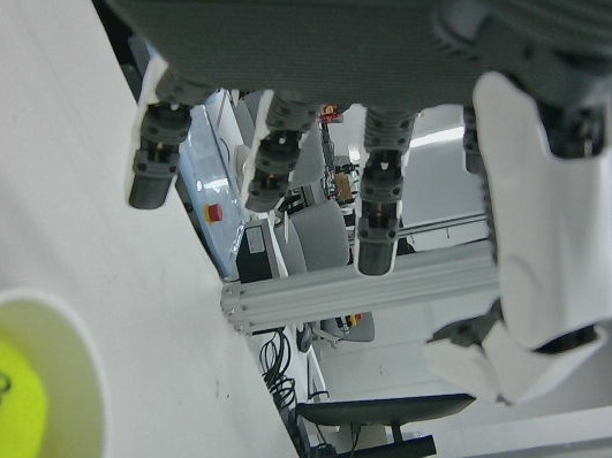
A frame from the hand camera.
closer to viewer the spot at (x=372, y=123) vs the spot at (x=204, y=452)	The spot at (x=372, y=123).
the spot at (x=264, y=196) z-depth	23.5 centimetres.
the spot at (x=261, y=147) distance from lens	21.9 centimetres.
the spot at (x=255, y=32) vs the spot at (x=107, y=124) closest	The spot at (x=255, y=32).
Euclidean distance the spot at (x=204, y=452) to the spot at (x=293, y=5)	60.7 centimetres.
